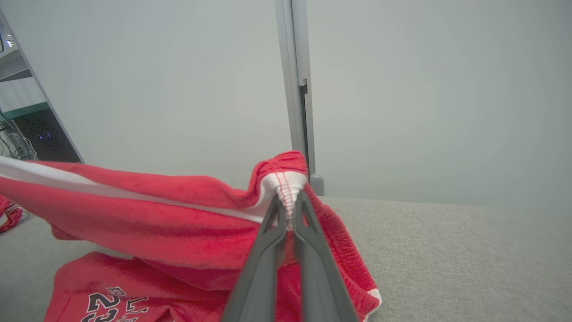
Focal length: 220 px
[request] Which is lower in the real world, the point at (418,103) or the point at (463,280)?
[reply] the point at (463,280)
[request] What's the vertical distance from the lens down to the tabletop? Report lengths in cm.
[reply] about 18.0 cm
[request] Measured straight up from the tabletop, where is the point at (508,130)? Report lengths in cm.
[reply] about 4.1 cm
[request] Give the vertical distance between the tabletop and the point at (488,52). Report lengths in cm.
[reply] about 19.7 cm
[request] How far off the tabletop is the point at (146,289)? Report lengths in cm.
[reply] about 0.0 cm
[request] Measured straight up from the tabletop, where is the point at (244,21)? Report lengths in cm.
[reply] about 29.0 cm
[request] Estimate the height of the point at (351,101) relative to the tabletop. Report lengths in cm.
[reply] about 10.0 cm
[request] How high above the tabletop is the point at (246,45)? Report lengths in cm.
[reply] about 23.8 cm
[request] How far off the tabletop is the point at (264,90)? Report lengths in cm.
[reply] about 13.1 cm
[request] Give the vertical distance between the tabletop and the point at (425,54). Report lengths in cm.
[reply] about 19.5 cm
